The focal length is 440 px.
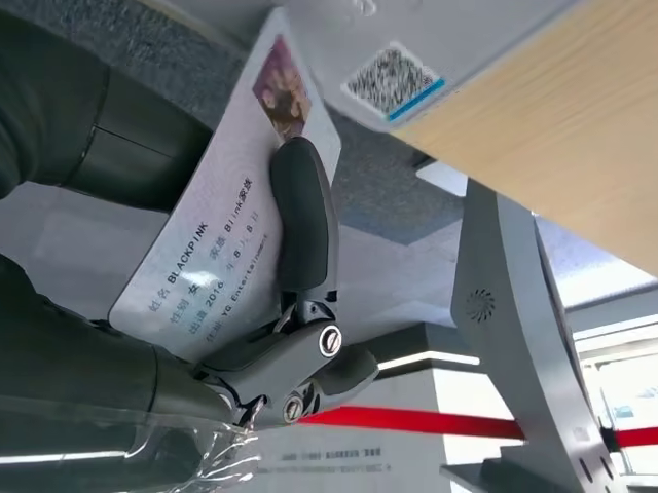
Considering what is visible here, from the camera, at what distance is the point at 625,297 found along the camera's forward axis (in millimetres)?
2966

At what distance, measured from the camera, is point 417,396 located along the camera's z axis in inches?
123.25

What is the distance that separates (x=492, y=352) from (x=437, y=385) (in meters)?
2.03

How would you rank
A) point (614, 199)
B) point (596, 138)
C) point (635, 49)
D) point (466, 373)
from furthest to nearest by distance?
1. point (466, 373)
2. point (614, 199)
3. point (596, 138)
4. point (635, 49)

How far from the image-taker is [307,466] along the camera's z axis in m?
3.60

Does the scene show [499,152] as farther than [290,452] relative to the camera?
No

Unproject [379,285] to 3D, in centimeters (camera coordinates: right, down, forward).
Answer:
(28.4, 22.0, 254.3)

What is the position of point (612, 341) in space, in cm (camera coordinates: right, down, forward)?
(195.9, 66.2, 318.2)

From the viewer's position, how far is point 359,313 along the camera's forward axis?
3017 millimetres

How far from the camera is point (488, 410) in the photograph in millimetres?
3242

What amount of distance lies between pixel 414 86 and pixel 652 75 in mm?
107

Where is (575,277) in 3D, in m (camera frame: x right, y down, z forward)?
(1.401, 0.181, 2.615)

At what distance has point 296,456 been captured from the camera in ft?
12.28

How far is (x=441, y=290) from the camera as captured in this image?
2.67 meters

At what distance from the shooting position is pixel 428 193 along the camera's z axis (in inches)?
65.95

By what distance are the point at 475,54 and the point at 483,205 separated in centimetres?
122.4

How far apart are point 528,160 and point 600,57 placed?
60mm

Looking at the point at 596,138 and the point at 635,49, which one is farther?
the point at 596,138

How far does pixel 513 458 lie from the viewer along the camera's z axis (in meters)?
1.06

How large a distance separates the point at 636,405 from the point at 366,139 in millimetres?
2918

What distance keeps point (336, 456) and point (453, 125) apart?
11.977 feet

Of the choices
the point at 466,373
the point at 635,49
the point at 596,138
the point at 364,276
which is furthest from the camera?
the point at 466,373

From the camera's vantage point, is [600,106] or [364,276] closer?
[600,106]
